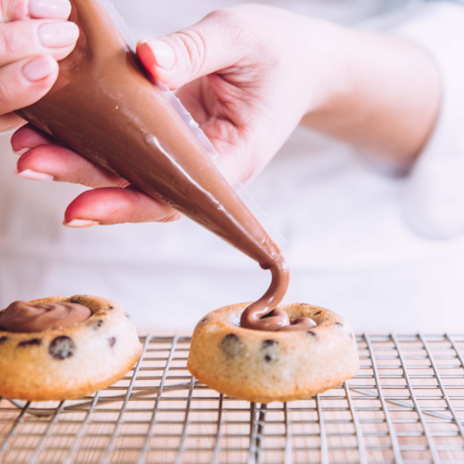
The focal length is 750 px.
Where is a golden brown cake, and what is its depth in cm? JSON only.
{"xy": [272, 355], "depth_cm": 31.0}
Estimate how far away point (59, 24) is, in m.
0.28
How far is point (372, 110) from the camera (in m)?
0.45
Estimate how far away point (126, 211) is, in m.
0.34
